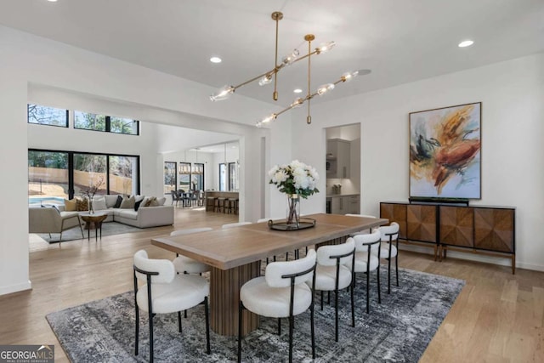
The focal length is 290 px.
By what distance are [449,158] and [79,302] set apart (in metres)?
5.52

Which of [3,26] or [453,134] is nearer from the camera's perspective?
[3,26]

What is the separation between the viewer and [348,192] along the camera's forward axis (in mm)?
8844

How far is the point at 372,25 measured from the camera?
3.26 metres

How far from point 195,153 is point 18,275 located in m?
13.4

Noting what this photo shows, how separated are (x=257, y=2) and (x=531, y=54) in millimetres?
4068

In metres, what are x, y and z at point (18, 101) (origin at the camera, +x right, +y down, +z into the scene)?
(-3.03, -0.95, 3.40)

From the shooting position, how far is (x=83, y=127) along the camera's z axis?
33.9 feet

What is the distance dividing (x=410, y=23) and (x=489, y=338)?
10.5 feet

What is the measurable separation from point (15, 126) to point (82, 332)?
2596 mm

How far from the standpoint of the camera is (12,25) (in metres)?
3.27

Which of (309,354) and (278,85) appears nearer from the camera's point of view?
(309,354)

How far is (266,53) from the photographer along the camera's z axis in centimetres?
397

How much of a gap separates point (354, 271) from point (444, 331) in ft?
2.86

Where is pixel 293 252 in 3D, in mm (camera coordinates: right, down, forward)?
(377, 1243, 4961)

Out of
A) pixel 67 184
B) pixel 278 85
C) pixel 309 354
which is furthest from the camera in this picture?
pixel 67 184

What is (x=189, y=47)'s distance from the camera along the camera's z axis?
3.79 m

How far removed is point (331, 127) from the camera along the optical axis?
641 centimetres

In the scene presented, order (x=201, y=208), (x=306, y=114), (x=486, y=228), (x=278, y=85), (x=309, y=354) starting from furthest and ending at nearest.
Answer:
1. (x=201, y=208)
2. (x=306, y=114)
3. (x=278, y=85)
4. (x=486, y=228)
5. (x=309, y=354)

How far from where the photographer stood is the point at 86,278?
3844 mm

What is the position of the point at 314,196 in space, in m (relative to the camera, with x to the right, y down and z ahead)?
(1.00, 0.36, 6.75)

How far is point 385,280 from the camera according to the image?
12.3 feet

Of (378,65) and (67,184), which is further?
(67,184)
